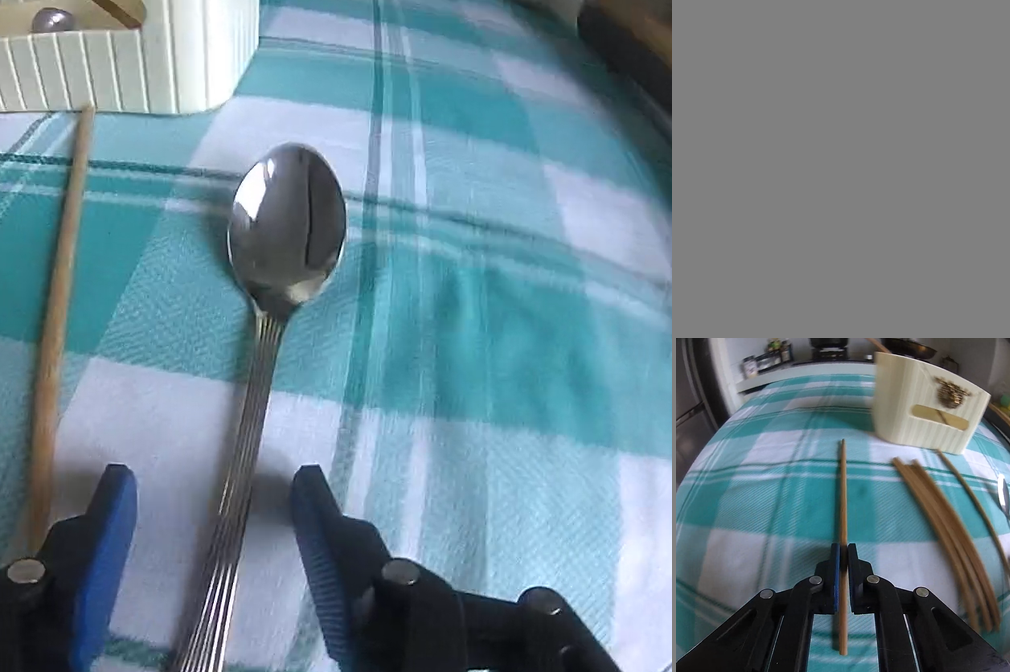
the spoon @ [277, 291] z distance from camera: 15.7cm.
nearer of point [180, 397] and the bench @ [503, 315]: Point [180, 397].
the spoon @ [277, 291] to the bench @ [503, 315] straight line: 8.4cm.
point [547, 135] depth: 27.6cm.
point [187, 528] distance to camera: 11.4cm.
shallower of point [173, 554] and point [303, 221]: Point [173, 554].
